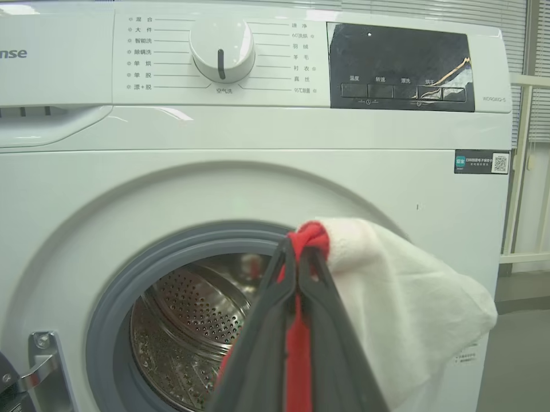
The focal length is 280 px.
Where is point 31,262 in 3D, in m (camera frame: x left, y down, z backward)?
(0.211, 0.050, -0.252)

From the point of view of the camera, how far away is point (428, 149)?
25.7cm

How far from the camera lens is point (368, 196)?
0.260m

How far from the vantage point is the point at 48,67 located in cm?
23.3

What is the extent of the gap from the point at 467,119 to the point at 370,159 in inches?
4.21

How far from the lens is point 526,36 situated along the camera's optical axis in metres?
0.998

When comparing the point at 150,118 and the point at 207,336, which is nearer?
the point at 150,118

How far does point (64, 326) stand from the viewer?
10.71 inches

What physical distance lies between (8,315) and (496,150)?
0.485 metres

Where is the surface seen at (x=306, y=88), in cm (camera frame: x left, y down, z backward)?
(-2.9, -10.5, -24.6)

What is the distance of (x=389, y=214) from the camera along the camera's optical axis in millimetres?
264

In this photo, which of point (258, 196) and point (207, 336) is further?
point (207, 336)

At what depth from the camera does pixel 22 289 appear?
0.835 feet

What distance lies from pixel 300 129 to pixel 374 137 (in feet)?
0.230

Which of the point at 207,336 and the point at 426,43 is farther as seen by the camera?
the point at 207,336

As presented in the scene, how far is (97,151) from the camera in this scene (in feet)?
0.801

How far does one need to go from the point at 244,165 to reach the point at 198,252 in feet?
0.296

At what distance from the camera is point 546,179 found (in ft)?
3.574

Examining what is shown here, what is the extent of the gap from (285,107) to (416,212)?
0.161m

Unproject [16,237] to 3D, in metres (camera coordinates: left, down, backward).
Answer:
(0.220, 0.027, -0.247)

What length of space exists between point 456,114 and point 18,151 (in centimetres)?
39.4
